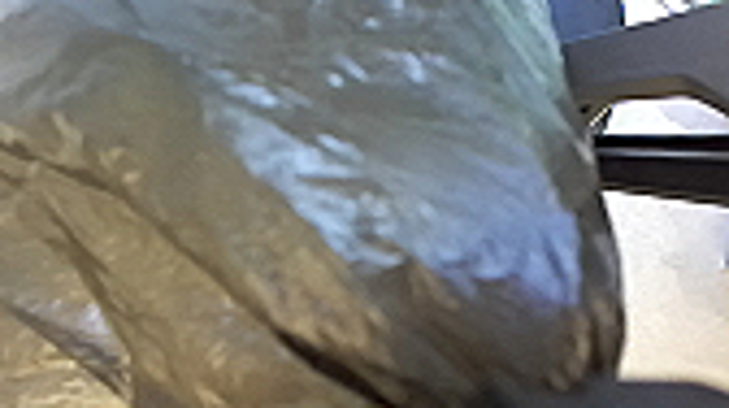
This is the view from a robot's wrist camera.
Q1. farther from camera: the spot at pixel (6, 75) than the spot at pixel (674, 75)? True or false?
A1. False

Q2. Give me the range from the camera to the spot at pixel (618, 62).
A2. ~19.6 centimetres

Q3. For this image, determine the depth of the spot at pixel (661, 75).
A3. ~18.6 centimetres

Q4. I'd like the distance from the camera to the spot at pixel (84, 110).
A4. ~11.8 centimetres

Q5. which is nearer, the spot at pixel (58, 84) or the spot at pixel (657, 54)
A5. The spot at pixel (58, 84)

